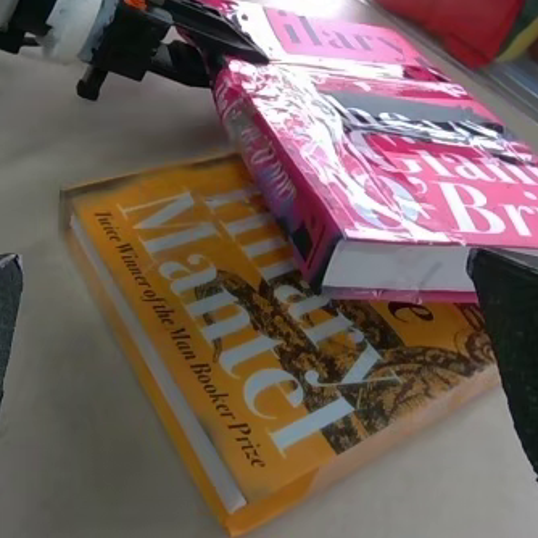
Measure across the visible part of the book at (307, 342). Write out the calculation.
Physical span ≈ 13.9 cm
Edges: (207, 159), (371, 458)
Apparent span = √((371 − 207)² + (458 − 159)²) = 341 px
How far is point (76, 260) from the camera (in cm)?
26.4
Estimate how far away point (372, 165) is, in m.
0.258
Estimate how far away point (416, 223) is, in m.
0.229
